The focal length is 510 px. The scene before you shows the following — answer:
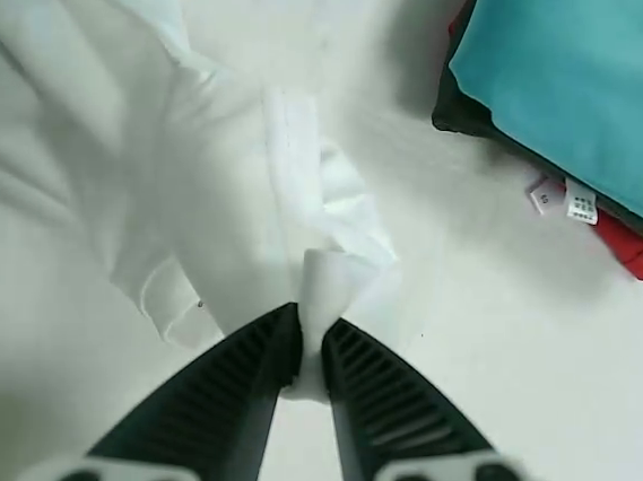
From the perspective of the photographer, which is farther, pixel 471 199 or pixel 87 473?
pixel 471 199

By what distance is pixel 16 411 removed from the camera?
20.0cm

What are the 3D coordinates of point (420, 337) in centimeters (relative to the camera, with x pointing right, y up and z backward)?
(4.7, -4.5, -23.6)

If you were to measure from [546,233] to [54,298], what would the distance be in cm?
22.4

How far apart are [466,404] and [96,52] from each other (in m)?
0.219

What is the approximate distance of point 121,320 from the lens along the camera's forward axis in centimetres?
21.0

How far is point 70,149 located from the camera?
200 millimetres

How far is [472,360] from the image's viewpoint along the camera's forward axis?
0.242 m

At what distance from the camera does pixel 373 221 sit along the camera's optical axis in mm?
229

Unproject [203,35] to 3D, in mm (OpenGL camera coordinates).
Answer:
(-50, 87, -220)

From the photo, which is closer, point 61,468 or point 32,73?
point 61,468

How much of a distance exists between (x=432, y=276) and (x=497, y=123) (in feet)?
0.257

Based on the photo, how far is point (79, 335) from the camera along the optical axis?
206 mm

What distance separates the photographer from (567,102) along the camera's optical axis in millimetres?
187

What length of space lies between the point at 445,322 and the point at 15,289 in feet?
0.600

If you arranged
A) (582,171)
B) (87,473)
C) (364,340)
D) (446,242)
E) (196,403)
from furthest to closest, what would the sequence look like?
(446,242) > (582,171) > (364,340) > (196,403) > (87,473)

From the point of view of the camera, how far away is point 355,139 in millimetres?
233

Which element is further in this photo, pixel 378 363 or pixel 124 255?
pixel 124 255

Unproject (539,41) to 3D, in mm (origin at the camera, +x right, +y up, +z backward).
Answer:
(80, 73, -187)

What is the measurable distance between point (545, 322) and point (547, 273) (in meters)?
0.024

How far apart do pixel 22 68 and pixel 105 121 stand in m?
0.041

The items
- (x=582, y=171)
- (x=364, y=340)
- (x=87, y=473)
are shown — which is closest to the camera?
(x=87, y=473)

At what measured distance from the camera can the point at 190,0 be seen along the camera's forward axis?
21.9cm
